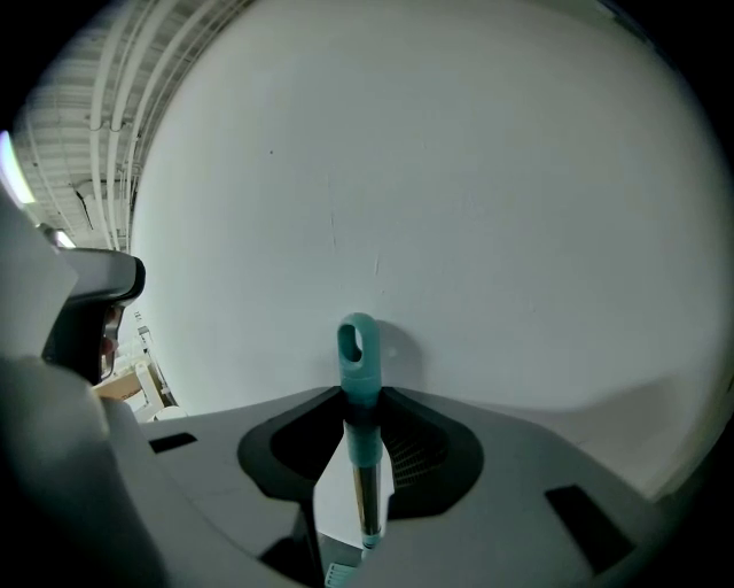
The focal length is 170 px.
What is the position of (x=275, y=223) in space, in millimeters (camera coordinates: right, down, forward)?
(-61, -49, 103)

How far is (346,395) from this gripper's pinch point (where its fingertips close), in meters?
0.014

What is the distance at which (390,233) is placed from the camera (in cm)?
8.3

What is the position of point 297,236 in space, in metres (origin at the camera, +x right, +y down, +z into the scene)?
(-0.043, -0.037, 0.099)

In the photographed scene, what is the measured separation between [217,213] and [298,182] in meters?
0.106

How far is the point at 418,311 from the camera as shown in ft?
0.271

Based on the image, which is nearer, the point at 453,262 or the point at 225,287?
the point at 453,262

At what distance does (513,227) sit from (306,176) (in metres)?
0.121

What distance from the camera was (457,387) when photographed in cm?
8.1

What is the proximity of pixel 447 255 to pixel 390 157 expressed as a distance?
62 millimetres

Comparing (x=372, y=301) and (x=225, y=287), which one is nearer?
(x=372, y=301)

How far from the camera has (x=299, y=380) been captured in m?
0.110

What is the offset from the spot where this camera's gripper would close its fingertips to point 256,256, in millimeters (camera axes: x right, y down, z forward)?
(-75, -82, 6)

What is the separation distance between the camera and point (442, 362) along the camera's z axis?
82 millimetres

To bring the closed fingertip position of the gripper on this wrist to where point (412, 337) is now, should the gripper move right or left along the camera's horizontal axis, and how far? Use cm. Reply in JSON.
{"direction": "right", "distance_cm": 3.0}

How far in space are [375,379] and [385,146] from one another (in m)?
0.135

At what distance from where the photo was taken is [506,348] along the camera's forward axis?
0.071 meters

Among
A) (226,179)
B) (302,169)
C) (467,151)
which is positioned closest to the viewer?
(467,151)

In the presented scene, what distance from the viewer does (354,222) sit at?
0.087 m

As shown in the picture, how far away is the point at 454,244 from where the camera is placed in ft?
0.249

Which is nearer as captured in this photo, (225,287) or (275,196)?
(275,196)

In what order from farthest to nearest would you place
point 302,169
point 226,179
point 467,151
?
point 226,179, point 302,169, point 467,151

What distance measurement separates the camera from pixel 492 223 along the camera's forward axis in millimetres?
70

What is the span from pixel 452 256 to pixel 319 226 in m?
0.073

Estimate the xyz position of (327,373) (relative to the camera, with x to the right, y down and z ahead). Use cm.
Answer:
(-2.5, 4.9, 10.3)

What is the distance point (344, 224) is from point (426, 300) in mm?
58
